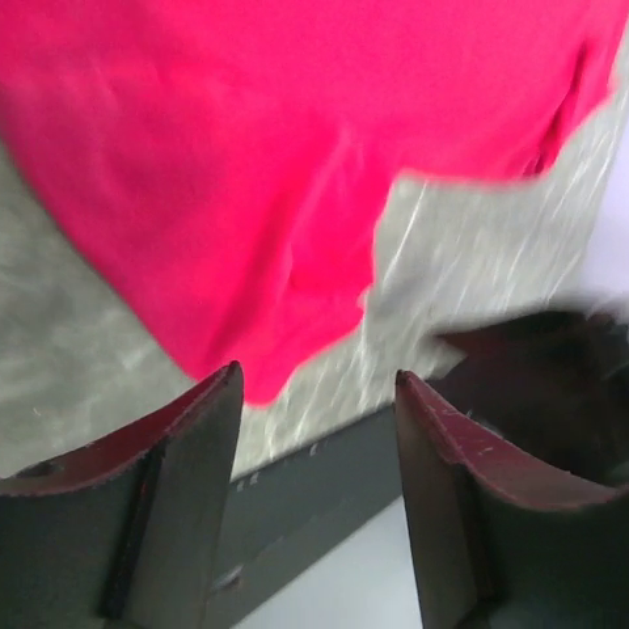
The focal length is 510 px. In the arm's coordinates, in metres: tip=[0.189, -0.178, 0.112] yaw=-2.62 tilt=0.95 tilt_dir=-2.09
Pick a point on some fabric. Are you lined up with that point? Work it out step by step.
Fabric: at (215, 147)
Spot straight below the gripper: (134, 289)
Error right in the picture: about 0.041 m
Error up in the picture: about 0.051 m
Picture right, in the arm's axes = (cos(yaw), sin(yaw)) = (cos(-2.62), sin(-2.62)) = (-0.867, -0.498)
Picture up, in the arm's axes = (-sin(yaw), cos(yaw)) = (0.498, -0.867)
Move = error right * picture right + error up * picture up = 0.041 * (-0.867, -0.498) + 0.051 * (0.498, -0.867) = (-0.010, -0.065) m
Target = tip + move = (0.189, -0.178) + (-0.010, -0.065) = (0.179, -0.243) m
Length of the move = sqrt((-0.010)^2 + (-0.065)^2) = 0.066 m
Lined up (within 0.02 m)? 0.066 >= 0.02, so no
